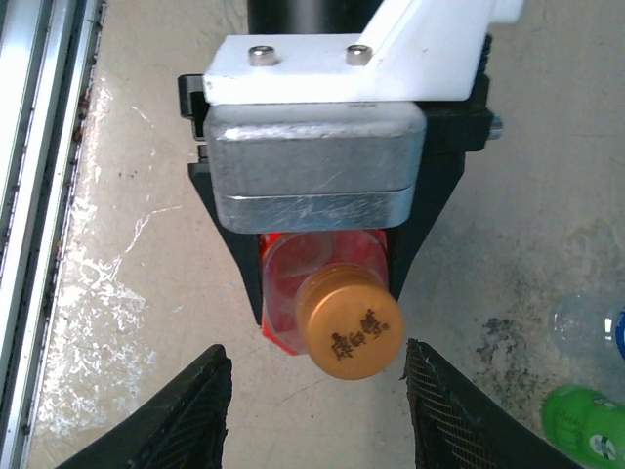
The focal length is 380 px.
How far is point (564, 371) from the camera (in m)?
0.391
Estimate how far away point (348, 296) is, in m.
0.105
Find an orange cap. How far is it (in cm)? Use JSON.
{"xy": [350, 330], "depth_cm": 10.6}
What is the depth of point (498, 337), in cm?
37.4
